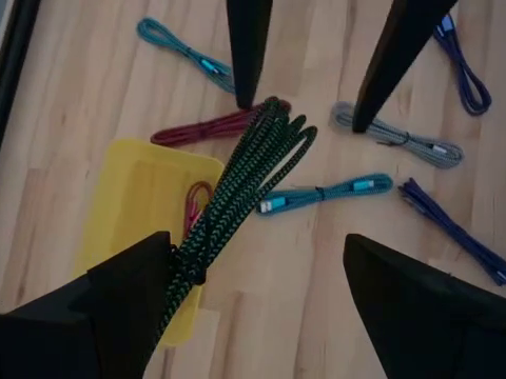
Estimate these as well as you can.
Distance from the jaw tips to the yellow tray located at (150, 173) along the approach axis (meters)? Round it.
0.29 m
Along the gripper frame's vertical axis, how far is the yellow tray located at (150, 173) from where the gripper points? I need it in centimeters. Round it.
6 cm down
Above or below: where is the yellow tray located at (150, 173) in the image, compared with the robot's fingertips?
above
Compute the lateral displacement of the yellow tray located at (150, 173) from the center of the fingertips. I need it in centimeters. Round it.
11 cm left
